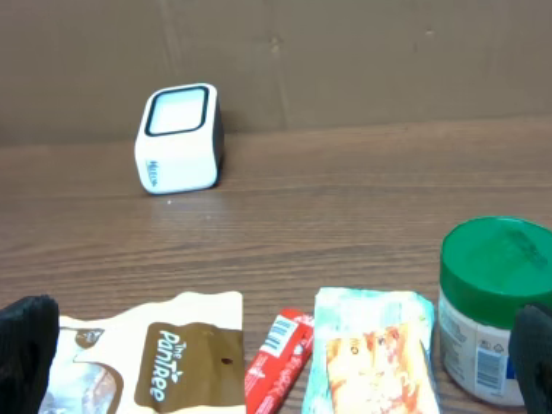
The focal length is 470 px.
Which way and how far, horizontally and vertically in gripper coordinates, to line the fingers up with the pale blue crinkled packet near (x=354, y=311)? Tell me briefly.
You'd move 1.7 in right and 6.0 in down.
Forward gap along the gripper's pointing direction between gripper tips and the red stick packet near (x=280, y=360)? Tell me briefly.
5.7 in more.
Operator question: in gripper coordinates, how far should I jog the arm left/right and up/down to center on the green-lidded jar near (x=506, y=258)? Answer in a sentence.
It's 4.5 in right and 3.3 in down in the gripper's frame.
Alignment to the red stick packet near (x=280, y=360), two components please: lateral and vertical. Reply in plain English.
Needs 0.2 in left and 6.9 in down to point at the red stick packet near (x=280, y=360).
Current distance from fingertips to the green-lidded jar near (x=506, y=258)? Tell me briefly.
I estimate 7.6 in.
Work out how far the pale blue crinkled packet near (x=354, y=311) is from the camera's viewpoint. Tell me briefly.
Estimated at 12.1 in.
